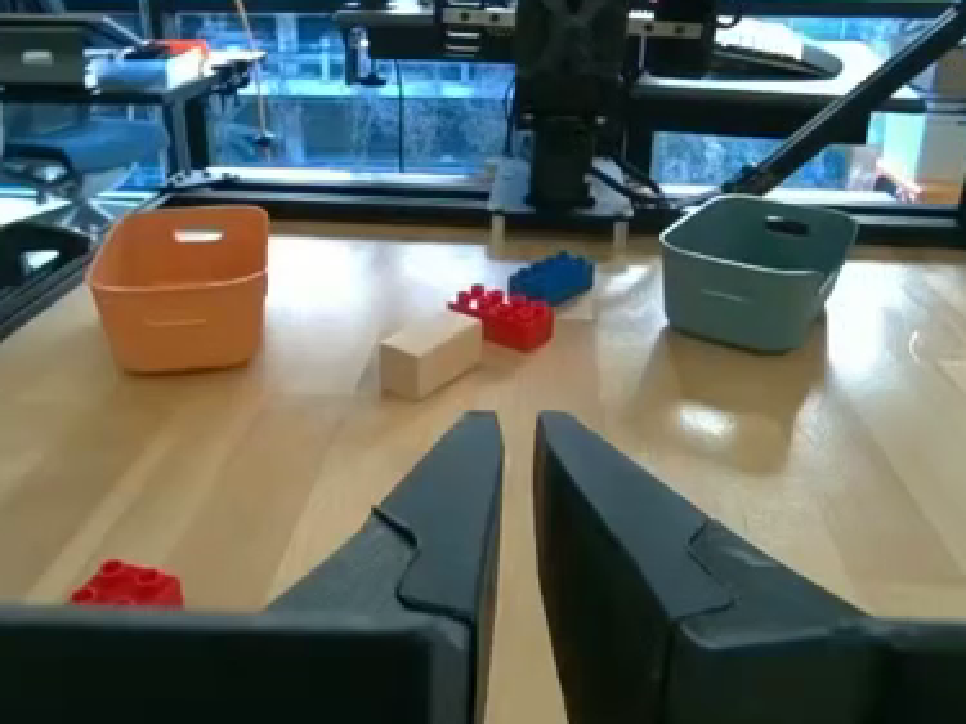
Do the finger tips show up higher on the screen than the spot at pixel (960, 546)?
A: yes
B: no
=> A
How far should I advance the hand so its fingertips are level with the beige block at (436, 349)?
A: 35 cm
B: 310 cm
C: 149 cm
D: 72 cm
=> A
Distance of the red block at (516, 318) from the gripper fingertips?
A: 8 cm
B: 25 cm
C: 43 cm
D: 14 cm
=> C
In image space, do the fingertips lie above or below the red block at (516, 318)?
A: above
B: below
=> B
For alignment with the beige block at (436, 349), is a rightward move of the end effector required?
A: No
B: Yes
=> A
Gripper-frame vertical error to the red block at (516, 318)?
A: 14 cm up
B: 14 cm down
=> B
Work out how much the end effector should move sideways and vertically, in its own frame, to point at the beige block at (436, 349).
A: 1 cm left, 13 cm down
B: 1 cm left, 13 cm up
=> A
